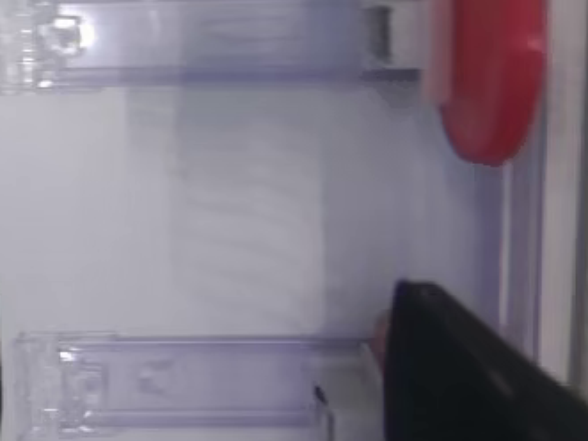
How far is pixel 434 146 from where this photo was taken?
0.312 metres

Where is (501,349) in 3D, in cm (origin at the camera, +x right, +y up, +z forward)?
(2.2, -1.4, 10.2)

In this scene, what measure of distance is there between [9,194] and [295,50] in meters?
0.112

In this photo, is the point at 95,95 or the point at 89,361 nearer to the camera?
the point at 95,95

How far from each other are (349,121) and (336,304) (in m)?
0.067

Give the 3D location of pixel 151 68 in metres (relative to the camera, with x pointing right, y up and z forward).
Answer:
(-0.048, 0.052, 0.292)

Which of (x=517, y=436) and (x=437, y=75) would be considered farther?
(x=437, y=75)

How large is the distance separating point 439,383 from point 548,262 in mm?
235

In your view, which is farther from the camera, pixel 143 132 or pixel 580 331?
pixel 580 331

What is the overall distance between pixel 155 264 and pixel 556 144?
146mm

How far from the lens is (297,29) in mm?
294

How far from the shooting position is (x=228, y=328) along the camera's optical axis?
32.2cm

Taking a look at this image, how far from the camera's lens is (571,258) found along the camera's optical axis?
328 mm

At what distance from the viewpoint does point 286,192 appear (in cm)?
31.1

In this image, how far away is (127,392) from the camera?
1.067 feet

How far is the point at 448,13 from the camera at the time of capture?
247 mm

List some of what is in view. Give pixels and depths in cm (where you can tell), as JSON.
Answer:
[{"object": "tomato slice", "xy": [489, 20], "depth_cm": 22.8}, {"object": "empty clear rack", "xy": [171, 386]}]

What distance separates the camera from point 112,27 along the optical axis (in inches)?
11.29
